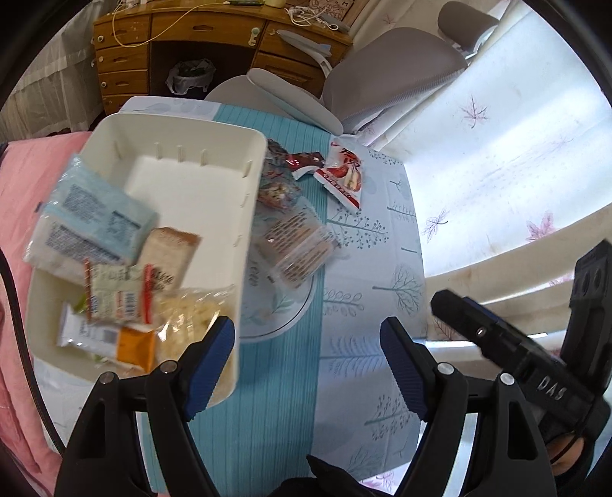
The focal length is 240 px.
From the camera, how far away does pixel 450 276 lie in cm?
36.9

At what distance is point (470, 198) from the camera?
1.154ft

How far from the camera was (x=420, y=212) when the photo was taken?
47.3cm

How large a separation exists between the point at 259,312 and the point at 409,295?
0.271 meters

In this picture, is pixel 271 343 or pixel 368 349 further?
pixel 368 349

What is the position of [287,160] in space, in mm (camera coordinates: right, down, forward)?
(-29, -162, 361)

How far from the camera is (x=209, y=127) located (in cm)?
25.3

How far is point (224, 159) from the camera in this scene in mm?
309

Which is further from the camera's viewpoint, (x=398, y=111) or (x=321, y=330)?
(x=398, y=111)

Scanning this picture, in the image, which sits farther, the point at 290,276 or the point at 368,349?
the point at 368,349

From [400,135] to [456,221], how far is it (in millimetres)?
237

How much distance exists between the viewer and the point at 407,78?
0.376 m

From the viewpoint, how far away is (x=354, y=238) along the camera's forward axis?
385 millimetres

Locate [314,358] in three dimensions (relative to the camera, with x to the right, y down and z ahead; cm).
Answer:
(1.3, 13.5, 30.1)

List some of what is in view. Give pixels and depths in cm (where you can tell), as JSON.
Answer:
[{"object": "orange-ended bar", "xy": [111, 340], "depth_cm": 18.3}, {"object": "red-edged sachet", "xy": [117, 293], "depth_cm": 19.2}, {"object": "brown wrapped bar", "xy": [168, 254], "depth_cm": 25.5}, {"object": "white bin", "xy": [214, 130], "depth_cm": 25.9}, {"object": "pale blue pack", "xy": [96, 214]}]

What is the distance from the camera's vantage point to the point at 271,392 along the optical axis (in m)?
0.266

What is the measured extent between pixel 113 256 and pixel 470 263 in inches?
20.05

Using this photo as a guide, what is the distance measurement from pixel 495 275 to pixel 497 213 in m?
0.102
